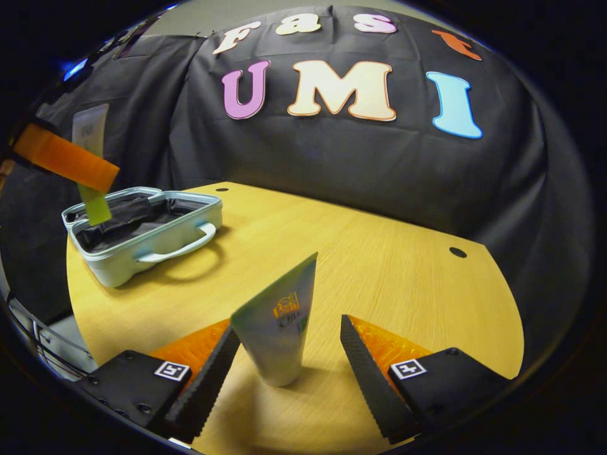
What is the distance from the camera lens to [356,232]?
512 millimetres

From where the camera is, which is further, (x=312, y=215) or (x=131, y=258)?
(x=312, y=215)

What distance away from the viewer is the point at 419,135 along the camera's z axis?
1.693ft

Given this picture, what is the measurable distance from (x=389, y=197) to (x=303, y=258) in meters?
0.433

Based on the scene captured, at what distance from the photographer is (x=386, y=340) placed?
0.335ft

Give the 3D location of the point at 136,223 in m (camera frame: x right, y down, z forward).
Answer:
(-0.423, -0.016, 0.384)

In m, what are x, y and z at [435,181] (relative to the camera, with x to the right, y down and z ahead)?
(0.436, -0.175, 0.547)

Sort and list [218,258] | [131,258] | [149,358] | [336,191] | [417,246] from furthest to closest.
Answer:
[336,191] > [417,246] > [218,258] > [131,258] > [149,358]

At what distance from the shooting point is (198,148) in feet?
2.896

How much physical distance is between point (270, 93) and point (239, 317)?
0.869 m

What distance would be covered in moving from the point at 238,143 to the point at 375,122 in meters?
0.570

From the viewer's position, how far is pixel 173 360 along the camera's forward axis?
6.9cm

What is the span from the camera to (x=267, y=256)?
1.235 ft

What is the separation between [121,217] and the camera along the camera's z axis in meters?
0.343

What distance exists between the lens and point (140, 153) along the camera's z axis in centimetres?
70.1

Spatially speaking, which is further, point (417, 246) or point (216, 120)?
point (216, 120)

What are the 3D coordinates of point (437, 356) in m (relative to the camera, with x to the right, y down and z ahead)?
(0.073, 0.076, 0.067)

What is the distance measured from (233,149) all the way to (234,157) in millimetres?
41

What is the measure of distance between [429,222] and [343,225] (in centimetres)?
33.5

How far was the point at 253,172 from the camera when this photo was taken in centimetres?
82.0

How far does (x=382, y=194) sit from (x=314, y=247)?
375mm

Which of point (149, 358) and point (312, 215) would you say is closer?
point (149, 358)

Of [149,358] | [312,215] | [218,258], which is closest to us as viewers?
[149,358]
